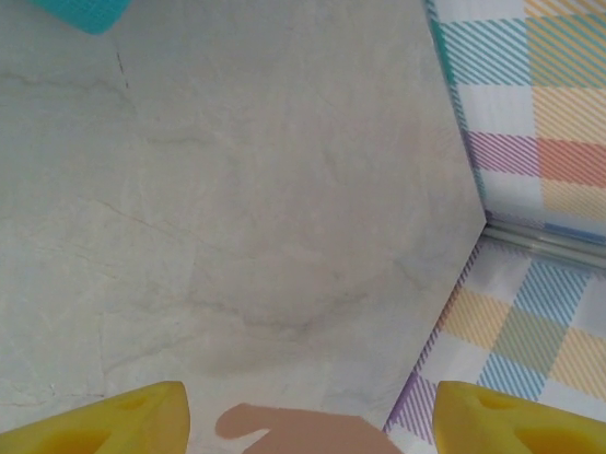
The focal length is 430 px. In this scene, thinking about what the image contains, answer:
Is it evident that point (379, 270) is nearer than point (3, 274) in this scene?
No

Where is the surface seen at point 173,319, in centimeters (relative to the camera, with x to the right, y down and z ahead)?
(-9.0, 6.4, 29.6)

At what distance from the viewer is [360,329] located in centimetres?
49.6

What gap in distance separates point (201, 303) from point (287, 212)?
0.327 ft

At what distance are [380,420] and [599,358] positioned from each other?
0.338 m

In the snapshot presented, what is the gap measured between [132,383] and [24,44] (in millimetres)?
208

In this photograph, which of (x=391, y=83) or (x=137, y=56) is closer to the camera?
(x=137, y=56)

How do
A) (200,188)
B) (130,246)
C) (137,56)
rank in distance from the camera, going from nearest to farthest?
(137,56) < (130,246) < (200,188)

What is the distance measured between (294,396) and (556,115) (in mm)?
427

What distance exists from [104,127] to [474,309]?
67.8cm

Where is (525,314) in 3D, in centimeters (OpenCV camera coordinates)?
(36.7, 14.4, 69.5)

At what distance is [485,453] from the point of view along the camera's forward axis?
0.219 feet

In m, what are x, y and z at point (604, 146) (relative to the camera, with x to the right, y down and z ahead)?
(0.349, -0.094, 0.492)

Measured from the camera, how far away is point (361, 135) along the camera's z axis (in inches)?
15.68

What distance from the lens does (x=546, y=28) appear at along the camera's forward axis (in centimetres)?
40.6

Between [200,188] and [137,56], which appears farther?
[200,188]

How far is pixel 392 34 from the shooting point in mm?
394

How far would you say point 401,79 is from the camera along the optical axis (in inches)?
16.66

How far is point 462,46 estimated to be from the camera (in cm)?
47.1

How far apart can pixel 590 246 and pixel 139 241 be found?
2.262 feet

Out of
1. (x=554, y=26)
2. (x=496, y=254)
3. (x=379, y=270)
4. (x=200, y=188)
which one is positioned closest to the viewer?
(x=200, y=188)

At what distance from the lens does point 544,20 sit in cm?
40.0

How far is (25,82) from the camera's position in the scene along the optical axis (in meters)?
0.200
